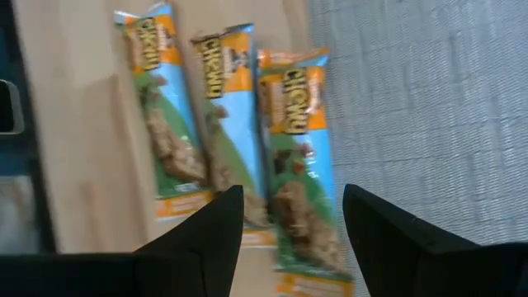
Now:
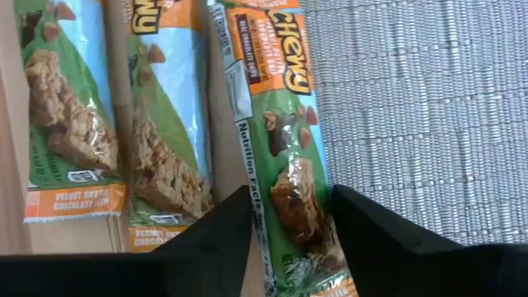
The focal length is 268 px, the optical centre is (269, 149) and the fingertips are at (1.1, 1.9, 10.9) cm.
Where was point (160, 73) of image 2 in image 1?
[225, 124]
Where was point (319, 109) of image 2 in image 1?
[339, 138]
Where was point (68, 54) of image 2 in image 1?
[167, 108]
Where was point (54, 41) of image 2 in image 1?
[159, 101]
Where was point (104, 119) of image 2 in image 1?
[194, 146]
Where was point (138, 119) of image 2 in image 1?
[213, 157]
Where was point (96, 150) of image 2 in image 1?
[192, 168]
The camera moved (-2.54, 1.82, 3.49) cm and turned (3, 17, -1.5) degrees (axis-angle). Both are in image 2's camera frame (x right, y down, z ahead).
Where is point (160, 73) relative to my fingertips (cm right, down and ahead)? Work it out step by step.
Same point in image 1: (225, 124)
Lens distortion: small
With the camera's turn undone = (225, 124) rotated by (-3, -17, 1.5) degrees = (137, 134)
Parallax in y = 134 - 73 = 61 px
Pixels from centre = 134 - 149 = -15 px
Depth = (focal length * move down - pixels from centre * move ahead) / parallax = (268 * 1.82 - (-15) * 3.49) / 61 = (487.76 - (-52.35)) / 61 = 540.11 / 61 = 8.9 cm
Right of the camera = (x - centre x) * depth / focal length = (160 - 269) * 8.9 / 268 = -3.6 cm
Down from the camera = (y - centre y) * depth / focal length = (73 - 149) * 8.9 / 268 = -2.5 cm
Offset = (right, down, depth) - fingertips = (-3.6, -2.5, 8.9) - (1.1, 1.9, 10.9) = (-4.7, -4.4, -2.0) cm
Is that point where the fingertips would close? no
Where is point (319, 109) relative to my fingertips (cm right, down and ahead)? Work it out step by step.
Same point in image 1: (339, 138)
Lens distortion: small
With the camera's turn undone = (339, 138) rotated by (-3, -17, 1.5) degrees = (258, 153)
Parallax in x = 258 - 319 = -61 px
Pixels from centre = 258 - 269 = -11 px
Depth = (focal length * move right - pixels from centre * move ahead) / parallax = (268 * (-2.54) - (-11) * 3.49) / (-61) = (-680.72 - (-38.39)) / (-61) = -642.33 / (-61) = 10.5 cm
Right of the camera = (x - centre x) * depth / focal length = (319 - 269) * 10.5 / 268 = 2.0 cm
Down from the camera = (y - centre y) * depth / focal length = (109 - 149) * 10.5 / 268 = -1.6 cm
Offset = (right, down, depth) - fingertips = (2.0, -1.6, 10.5) - (1.1, 1.9, 10.9) = (0.9, -3.5, -0.4) cm
Is that point where the fingertips would close? no
